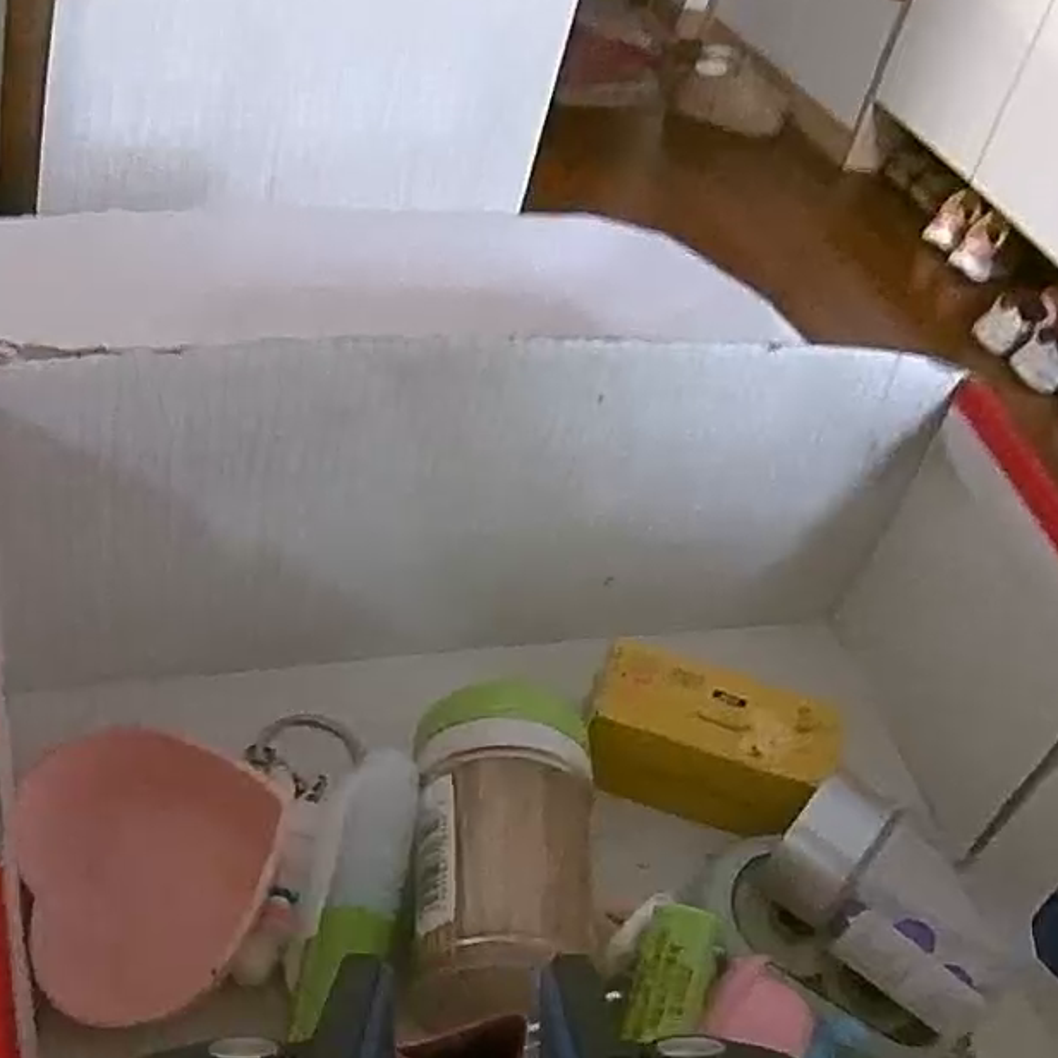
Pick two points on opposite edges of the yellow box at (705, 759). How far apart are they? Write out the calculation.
Physical size: about 4.4 cm
Edge pixels: (685, 819), (735, 670)
Apparent size = sqrt((735 - 685)^2 + (819 - 670)^2) = 157 px
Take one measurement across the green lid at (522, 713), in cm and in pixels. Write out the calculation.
Physical size: about 4.0 cm
Edge pixels: (424, 717), (580, 712)
Apparent size = sqrt((580 - 424)^2 + (717 - 712)^2) = 156 px
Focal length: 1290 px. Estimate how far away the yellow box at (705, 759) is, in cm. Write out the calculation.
Distance = focal length * physical size / apparent size = 1290 * 4.4 / 157 = 36.2 cm
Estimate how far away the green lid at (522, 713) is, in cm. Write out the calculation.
Distance = focal length * physical size / apparent size = 1290 * 4.0 / 156 = 33.1 cm
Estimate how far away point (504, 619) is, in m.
0.380
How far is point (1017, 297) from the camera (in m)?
2.160
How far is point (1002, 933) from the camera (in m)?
0.354
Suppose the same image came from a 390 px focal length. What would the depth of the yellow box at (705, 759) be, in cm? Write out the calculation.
Distance = focal length * physical size / apparent size = 390 * 4.4 / 157 = 10.9 cm
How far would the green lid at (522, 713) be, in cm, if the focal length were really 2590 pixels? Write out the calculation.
Distance = focal length * physical size / apparent size = 2590 * 4.0 / 156 = 66.4 cm
